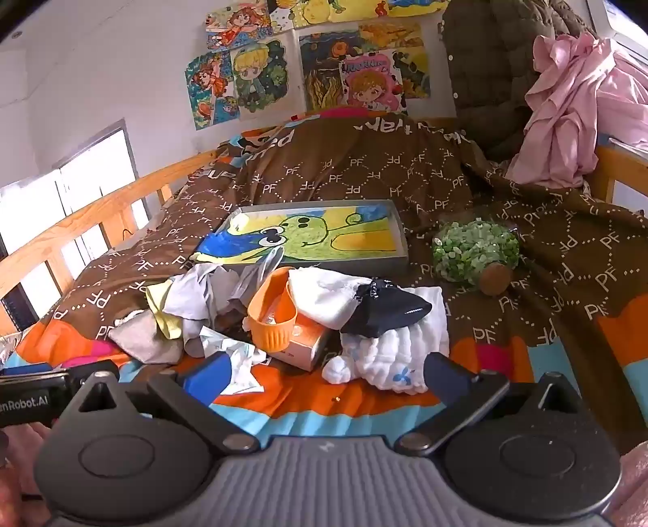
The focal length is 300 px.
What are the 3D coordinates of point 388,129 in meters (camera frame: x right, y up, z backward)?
(0.173, 0.437, -0.770)

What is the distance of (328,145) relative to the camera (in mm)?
770

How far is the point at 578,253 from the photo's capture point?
302 millimetres

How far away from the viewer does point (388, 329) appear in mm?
299

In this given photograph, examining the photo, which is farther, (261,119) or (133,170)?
(133,170)

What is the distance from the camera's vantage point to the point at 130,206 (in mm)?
672

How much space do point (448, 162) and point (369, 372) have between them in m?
0.580

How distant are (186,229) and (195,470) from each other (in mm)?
624

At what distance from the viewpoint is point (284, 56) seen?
102.1cm

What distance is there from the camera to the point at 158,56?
3.390 feet

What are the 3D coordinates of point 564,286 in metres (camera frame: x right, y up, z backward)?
(0.287, -0.005, -0.282)

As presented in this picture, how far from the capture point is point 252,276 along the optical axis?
1.177 feet

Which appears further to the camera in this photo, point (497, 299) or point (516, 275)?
point (516, 275)

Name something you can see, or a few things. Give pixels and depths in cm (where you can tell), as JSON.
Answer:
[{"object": "cork", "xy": [495, 279], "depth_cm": 34.1}, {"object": "orange box", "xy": [304, 345], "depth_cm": 31.4}, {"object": "printed cloth", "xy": [239, 365], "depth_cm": 27.0}, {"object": "grey tray", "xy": [399, 227], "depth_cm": 54.5}, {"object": "orange ribbed cup", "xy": [271, 320]}, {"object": "dark navy cloth", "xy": [385, 312], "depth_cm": 29.5}]

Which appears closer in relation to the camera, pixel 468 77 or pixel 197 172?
pixel 468 77

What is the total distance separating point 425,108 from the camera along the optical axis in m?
1.060

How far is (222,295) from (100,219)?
490 mm

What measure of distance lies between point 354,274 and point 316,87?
1033 millimetres
